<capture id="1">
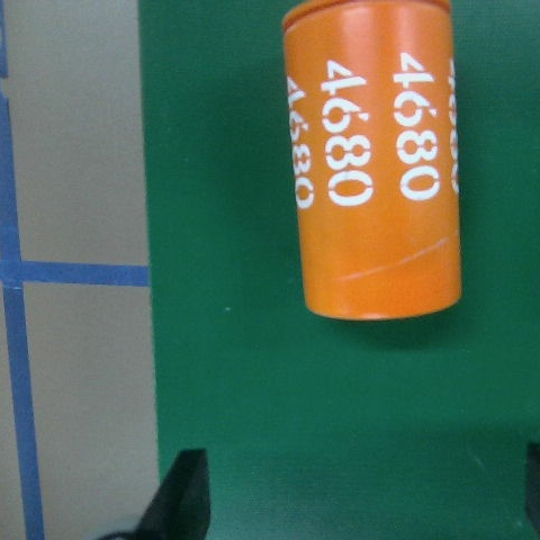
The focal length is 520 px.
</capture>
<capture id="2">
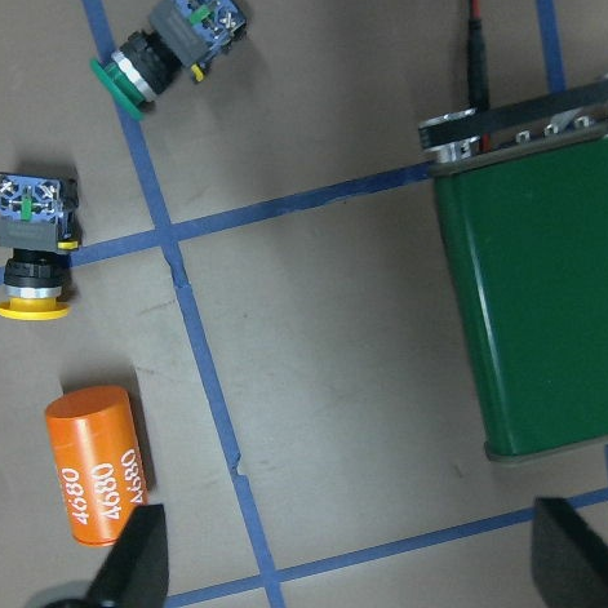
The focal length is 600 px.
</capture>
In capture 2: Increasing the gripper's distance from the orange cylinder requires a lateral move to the right.
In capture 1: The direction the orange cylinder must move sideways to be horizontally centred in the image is left.
